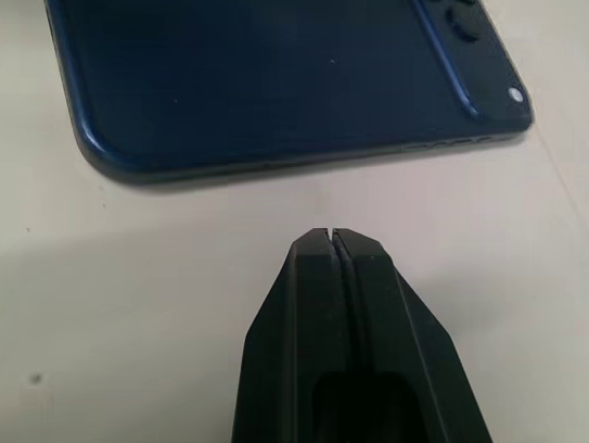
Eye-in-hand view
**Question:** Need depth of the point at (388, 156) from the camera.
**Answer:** around 15.0 centimeters

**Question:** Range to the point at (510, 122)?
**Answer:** around 17.6 centimeters

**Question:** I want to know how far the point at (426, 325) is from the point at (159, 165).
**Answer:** around 7.3 centimeters

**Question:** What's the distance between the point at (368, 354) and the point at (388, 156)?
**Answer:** around 10.2 centimeters

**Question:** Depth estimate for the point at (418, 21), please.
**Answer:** around 17.9 centimeters

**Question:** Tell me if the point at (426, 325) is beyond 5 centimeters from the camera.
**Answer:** yes

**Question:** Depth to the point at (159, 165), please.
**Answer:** around 10.5 centimeters

